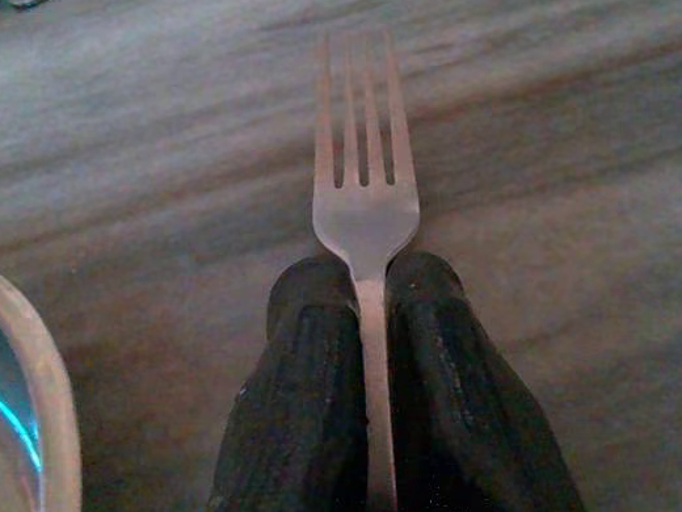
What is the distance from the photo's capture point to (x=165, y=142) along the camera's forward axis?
0.510 feet

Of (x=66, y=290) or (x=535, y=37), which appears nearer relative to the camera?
(x=66, y=290)

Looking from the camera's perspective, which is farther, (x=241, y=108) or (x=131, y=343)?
(x=241, y=108)

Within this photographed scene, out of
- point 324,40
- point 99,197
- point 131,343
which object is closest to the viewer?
point 131,343

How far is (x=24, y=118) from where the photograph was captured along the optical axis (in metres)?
0.176

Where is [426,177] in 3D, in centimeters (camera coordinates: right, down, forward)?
(2.1, -1.9, 12.9)

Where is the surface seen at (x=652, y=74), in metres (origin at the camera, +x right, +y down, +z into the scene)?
(0.084, -0.049, 0.144)

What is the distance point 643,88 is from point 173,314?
0.132 m

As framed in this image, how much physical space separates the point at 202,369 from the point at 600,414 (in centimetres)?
7.4

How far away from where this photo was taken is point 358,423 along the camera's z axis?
62 millimetres

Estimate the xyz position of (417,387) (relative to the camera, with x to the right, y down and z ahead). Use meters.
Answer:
(0.010, 0.017, 0.068)

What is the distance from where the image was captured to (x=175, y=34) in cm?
19.7

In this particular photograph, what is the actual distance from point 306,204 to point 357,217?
0.014 meters

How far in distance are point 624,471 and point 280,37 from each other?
16.2 centimetres

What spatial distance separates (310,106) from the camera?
0.508 feet

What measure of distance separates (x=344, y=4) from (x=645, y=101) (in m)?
0.108

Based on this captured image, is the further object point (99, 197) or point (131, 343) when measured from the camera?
point (99, 197)

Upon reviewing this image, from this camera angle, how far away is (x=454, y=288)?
9.0cm

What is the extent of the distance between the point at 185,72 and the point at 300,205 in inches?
3.27

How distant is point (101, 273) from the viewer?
0.420 ft

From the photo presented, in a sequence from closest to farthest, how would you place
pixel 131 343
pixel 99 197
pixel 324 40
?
1. pixel 131 343
2. pixel 99 197
3. pixel 324 40

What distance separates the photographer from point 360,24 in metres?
0.181

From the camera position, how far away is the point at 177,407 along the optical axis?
0.103 meters
